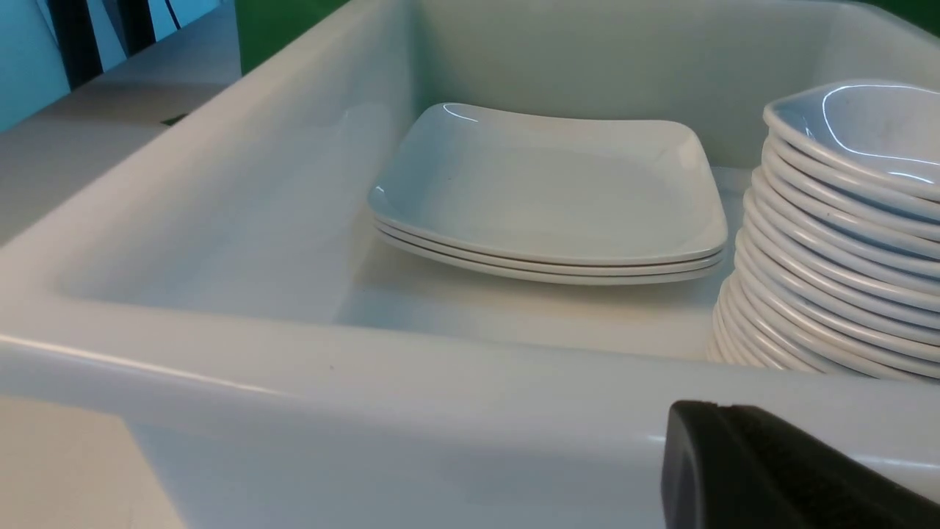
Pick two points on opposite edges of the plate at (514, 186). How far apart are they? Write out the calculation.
True size ≈ 23.5 cm
Edge pixels: (382, 173), (720, 201)
Size in the image = √((720 − 382)² + (201 − 173)²) = 339 px
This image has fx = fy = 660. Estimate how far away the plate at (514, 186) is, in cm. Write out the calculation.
Depth = focal length × true size ÷ size in the image = 660 × 23.5 ÷ 339 = 45.8 cm
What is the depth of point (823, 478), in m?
0.09
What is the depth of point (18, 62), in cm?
88.8
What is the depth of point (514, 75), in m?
0.57
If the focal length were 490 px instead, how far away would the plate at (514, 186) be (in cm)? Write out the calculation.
Depth = focal length × true size ÷ size in the image = 490 × 23.5 ÷ 339 = 34.0 cm
